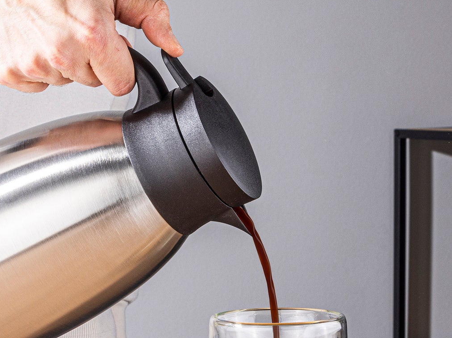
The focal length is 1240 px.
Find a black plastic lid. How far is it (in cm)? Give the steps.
Position in the image: (214, 138)
Opposite edges: (162, 50), (248, 201)
Apparent span = √((248 - 162)² + (201 - 50)²) = 174 px
Physical span ≈ 9.9 cm
Depth = focal length × physical span / apparent span = 1240 × 9.9 / 174 = 70.6 cm
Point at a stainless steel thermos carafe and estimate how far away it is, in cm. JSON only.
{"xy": [43, 227], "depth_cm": 75.4}
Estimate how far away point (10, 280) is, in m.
0.764
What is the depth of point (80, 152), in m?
0.752
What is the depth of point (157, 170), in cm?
71.6
